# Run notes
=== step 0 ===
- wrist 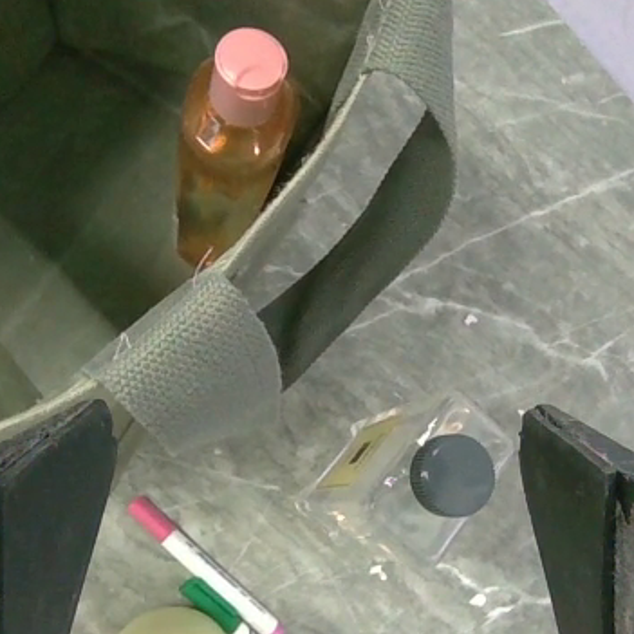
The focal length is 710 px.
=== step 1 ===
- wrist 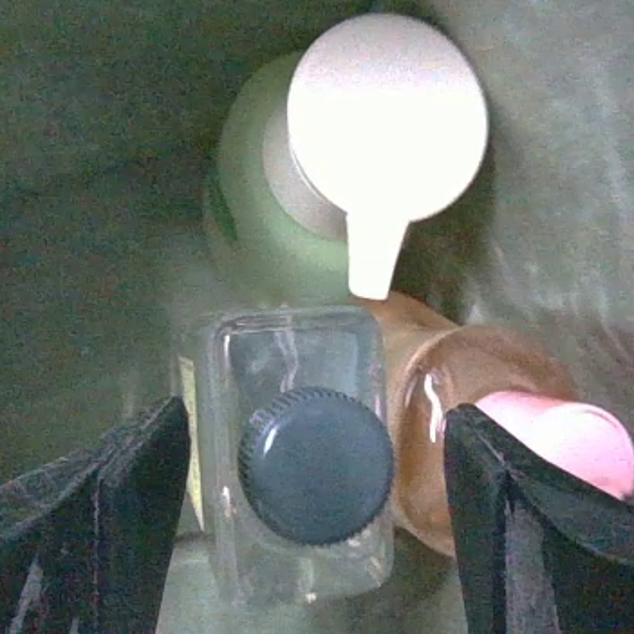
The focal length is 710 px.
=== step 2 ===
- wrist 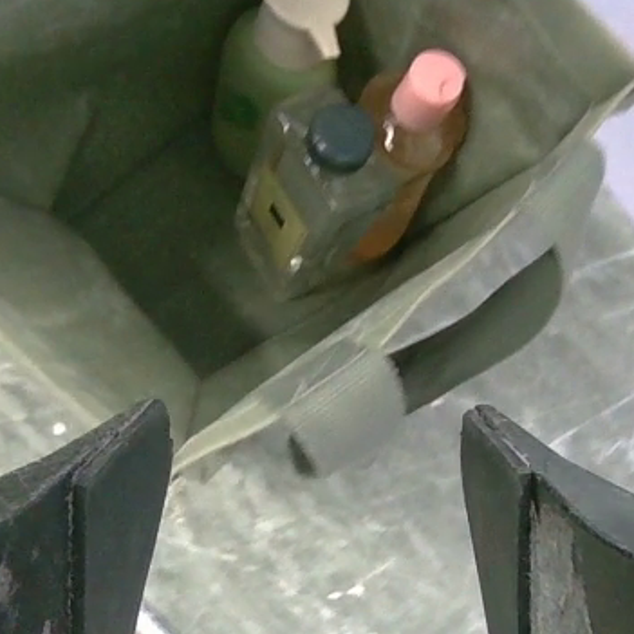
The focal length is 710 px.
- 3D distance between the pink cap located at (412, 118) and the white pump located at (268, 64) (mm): 99
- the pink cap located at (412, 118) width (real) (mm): 30
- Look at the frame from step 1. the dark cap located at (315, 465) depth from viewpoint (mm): 162
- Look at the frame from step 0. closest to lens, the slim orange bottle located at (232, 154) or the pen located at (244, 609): slim orange bottle
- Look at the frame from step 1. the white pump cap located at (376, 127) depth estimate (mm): 164
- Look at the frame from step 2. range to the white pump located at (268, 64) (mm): 412
